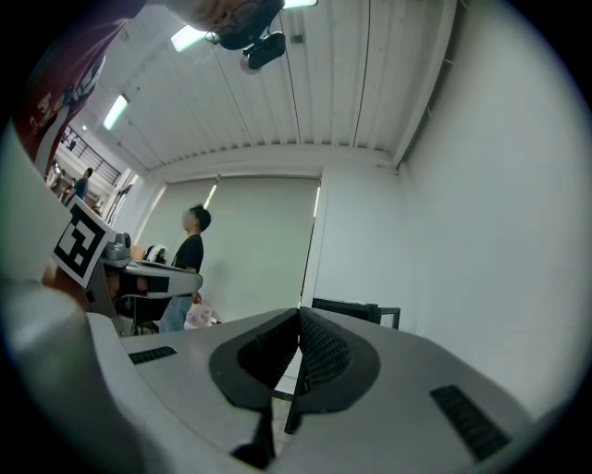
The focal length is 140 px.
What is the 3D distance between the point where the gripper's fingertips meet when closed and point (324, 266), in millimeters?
1314

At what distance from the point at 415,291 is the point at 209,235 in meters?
2.730

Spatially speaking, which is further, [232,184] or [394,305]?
[232,184]

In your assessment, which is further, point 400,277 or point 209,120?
point 209,120

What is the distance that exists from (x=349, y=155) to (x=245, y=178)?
1.731 meters

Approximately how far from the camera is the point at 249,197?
2.080 m

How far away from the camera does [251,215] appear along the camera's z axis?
1.945 meters

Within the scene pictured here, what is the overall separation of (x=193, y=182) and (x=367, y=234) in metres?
3.435

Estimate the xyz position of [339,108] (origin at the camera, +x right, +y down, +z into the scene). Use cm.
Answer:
(51.5, -158.0, 134.3)

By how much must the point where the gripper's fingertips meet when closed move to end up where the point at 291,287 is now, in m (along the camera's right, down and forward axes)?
(-0.057, 0.522, 1.395)

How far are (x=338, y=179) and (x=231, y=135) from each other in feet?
6.289

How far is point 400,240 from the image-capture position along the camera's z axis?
1.360 m

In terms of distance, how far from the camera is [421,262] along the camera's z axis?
112.6 centimetres

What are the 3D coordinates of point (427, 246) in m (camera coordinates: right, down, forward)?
(1.278, 0.106, 1.077)

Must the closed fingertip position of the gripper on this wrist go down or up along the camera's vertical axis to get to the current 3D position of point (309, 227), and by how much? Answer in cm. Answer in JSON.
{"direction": "up", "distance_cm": 16.1}

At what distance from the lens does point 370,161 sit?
1748 mm

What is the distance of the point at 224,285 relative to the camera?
1622 mm

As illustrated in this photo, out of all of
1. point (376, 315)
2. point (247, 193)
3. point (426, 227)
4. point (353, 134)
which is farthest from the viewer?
point (247, 193)

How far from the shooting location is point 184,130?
178.7 centimetres

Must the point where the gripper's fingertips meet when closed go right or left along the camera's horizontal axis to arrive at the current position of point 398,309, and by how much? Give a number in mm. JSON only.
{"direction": "right", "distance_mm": 802}

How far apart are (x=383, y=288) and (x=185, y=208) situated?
11.201 feet

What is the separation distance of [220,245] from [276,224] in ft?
2.843

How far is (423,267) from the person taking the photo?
1089 millimetres

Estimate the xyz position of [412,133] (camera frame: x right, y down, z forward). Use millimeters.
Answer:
(1390, -1240, 1180)

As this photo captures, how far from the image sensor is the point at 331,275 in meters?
1.325

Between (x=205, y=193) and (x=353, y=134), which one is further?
(x=205, y=193)

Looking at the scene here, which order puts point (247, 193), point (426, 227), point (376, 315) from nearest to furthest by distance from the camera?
point (376, 315) → point (426, 227) → point (247, 193)
